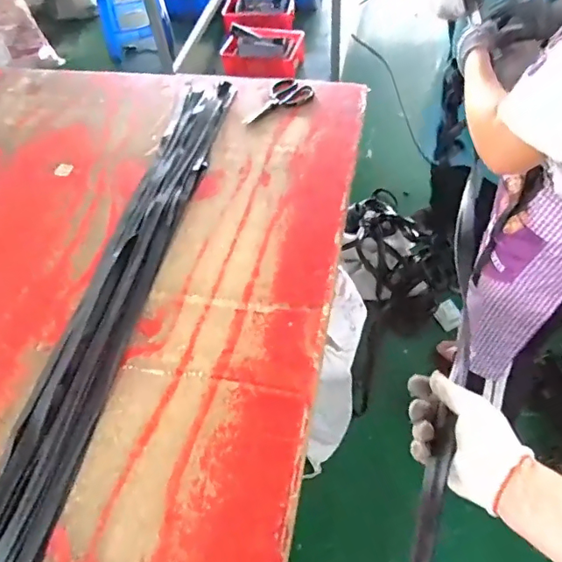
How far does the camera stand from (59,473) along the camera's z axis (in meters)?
0.80

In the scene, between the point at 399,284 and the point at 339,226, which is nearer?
the point at 339,226

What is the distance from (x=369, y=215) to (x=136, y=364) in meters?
1.17

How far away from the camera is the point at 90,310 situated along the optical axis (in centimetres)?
97.3

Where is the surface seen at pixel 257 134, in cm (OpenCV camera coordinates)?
(-5.7, -36.1, 124.8)

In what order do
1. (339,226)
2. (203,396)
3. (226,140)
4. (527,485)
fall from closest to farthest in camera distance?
(527,485)
(203,396)
(339,226)
(226,140)

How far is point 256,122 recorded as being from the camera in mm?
1282

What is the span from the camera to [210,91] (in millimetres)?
1373

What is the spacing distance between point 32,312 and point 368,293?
1.08m

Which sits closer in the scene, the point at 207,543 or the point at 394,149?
the point at 207,543

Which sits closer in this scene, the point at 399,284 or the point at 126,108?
the point at 126,108

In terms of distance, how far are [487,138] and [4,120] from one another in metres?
1.24

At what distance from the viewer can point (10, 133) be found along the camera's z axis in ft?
4.42

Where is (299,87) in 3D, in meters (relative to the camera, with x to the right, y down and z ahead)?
(0.051, -0.521, 1.369)

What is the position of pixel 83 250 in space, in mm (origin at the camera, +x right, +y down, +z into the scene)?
(-417, -64, 1072)

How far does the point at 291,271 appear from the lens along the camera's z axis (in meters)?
1.01

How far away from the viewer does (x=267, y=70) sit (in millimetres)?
2684

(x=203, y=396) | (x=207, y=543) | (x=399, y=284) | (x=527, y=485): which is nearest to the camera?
(x=527, y=485)

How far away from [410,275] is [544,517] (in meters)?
1.42

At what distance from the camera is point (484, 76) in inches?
31.77

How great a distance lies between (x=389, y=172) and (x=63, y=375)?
1.87 meters

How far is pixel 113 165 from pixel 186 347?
0.55 metres

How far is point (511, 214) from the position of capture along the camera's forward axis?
36.22 inches
